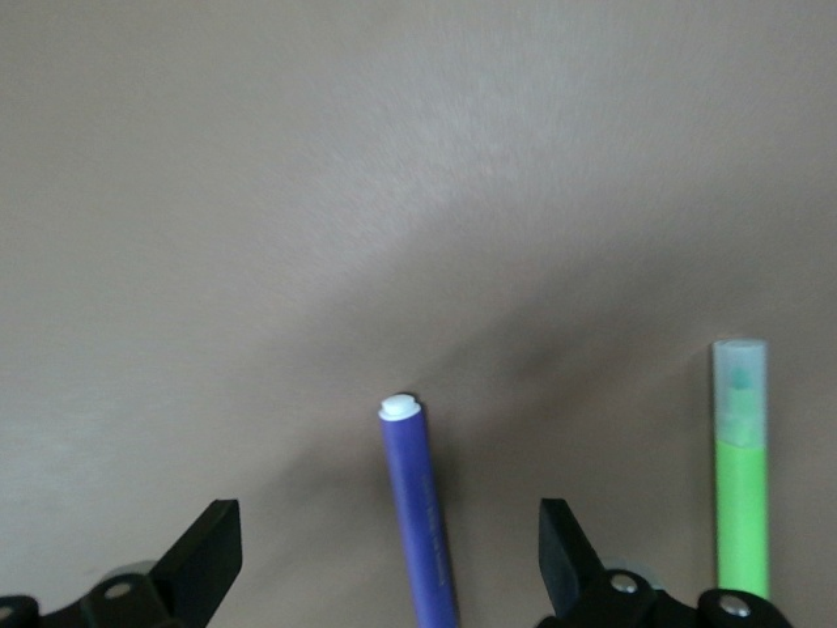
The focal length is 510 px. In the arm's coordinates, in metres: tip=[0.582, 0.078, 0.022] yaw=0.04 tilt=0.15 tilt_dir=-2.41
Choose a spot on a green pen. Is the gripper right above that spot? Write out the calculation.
Green pen: at (739, 359)
Going straight down, the gripper lands at: (400, 481)
Error right in the image ≈ 0.118 m
Error up in the image ≈ 0.043 m
Image right, in the arm's axes = (cos(yaw), sin(yaw)) = (cos(0.04), sin(0.04)) = (0.999, 0.040)
Image up, in the arm's axes = (-sin(yaw), cos(yaw)) = (-0.040, 0.999)
Move = error right · image right + error up · image up = 0.118 · (0.999, 0.040) + 0.043 · (-0.040, 0.999) = (0.116, 0.048) m
Target = tip + move = (0.582, 0.078) + (0.116, 0.048) = (0.698, 0.126) m
Length of the move = √(0.116² + 0.048²) = 0.126 m
Lined up (within 0.02 m)? 0.126 ≥ 0.02, so no
